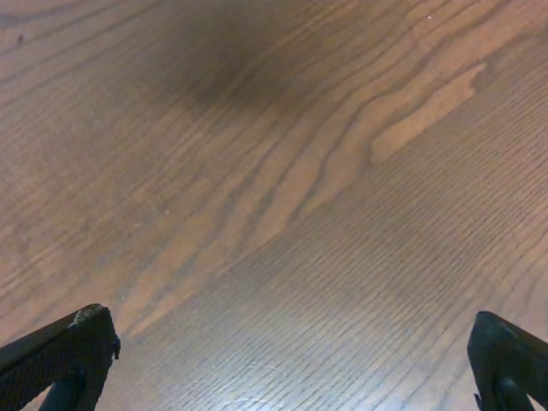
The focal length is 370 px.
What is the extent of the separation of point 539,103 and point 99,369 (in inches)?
13.50

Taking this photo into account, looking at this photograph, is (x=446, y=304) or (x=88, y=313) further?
(x=446, y=304)

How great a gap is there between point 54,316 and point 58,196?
8.8 cm

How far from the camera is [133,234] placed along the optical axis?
0.278 m

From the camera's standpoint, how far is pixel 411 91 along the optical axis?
28.7 cm

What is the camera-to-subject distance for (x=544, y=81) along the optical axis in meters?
0.288

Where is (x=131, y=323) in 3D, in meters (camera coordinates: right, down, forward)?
(-0.103, 0.086, 0.273)

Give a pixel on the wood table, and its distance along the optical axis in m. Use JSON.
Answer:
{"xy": [267, 171], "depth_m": 0.282}

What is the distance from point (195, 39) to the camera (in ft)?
0.954

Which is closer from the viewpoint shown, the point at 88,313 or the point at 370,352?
the point at 88,313

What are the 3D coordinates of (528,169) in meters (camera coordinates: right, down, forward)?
(0.199, -0.028, 0.282)

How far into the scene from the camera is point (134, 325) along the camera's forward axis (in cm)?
27.3

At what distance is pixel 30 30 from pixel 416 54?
303mm

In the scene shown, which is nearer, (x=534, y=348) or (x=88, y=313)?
(x=534, y=348)

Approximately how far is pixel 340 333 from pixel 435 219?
0.112 m

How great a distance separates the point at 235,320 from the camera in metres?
0.273

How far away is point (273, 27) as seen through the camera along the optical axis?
0.292 meters

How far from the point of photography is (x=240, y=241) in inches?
10.93
